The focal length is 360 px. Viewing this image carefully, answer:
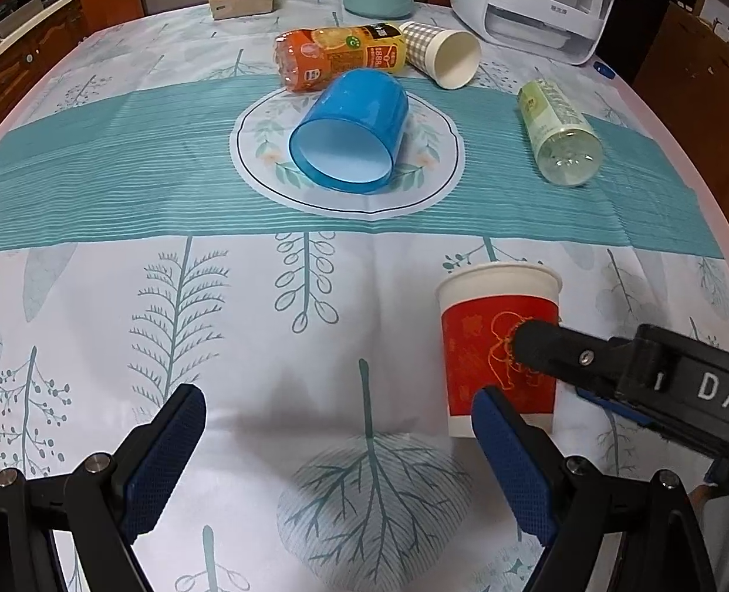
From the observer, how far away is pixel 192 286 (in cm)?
20.5

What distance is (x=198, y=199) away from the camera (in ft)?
0.787

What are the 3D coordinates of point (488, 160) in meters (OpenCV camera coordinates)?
(0.113, -0.120, 0.294)

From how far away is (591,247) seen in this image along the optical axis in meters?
0.261

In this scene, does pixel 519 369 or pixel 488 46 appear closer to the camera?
pixel 519 369

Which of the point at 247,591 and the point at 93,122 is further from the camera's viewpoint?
the point at 93,122

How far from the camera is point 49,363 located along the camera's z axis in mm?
167

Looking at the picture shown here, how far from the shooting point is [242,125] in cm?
28.2

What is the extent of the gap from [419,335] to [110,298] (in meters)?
0.200

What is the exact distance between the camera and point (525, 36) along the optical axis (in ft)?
1.437

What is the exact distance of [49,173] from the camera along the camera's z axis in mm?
243

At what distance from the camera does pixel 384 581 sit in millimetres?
141

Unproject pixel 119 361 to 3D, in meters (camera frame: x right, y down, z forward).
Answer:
(-0.145, 0.040, 0.177)

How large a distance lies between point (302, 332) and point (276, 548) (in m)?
0.120

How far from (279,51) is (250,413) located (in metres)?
0.313

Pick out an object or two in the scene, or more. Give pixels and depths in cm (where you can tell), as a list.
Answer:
- checked paper cup (442, 53): 31.3 cm
- blue plastic cup (351, 132): 21.0 cm
- orange juice bottle (337, 53): 28.5 cm
- clear green-label bottle (560, 129)

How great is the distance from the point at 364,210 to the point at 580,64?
588mm
